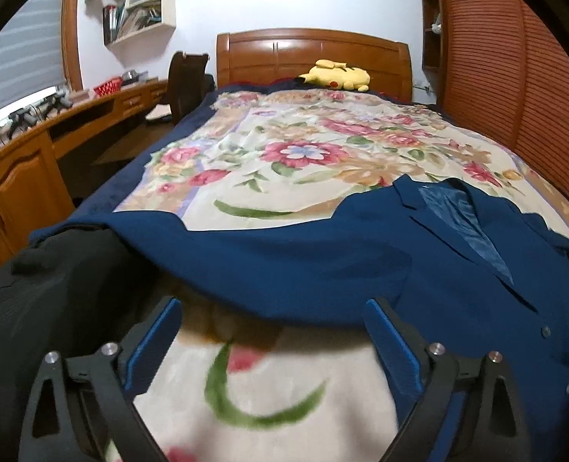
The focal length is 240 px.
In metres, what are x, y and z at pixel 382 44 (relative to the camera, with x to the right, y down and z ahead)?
(0.753, -1.396, 1.256)

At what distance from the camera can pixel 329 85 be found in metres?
1.257

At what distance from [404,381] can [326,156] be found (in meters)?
0.517

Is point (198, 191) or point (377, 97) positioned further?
point (377, 97)

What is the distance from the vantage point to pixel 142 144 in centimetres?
92.4

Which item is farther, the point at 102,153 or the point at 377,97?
the point at 377,97

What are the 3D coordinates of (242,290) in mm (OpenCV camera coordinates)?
(-32, 46, 176)

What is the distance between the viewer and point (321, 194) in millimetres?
389

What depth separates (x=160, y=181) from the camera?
1.464 ft

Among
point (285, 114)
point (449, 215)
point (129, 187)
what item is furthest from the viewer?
point (285, 114)

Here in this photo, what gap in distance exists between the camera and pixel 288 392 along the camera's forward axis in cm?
16.0

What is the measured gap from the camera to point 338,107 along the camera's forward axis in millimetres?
1087

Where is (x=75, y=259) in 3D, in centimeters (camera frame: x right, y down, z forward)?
(-14.8, 2.0, 11.9)

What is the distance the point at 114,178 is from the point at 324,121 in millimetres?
729

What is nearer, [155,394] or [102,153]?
[155,394]

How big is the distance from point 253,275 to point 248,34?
180.0 centimetres

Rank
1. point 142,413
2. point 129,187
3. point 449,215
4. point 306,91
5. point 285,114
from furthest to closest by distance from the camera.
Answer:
point 306,91
point 285,114
point 129,187
point 449,215
point 142,413

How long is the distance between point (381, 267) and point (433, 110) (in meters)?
1.612

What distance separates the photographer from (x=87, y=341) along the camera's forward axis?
111 mm

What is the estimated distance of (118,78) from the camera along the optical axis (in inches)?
40.13

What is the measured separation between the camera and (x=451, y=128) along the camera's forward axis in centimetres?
82.1

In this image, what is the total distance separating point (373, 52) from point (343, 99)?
0.647 meters

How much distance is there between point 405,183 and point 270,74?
1442mm
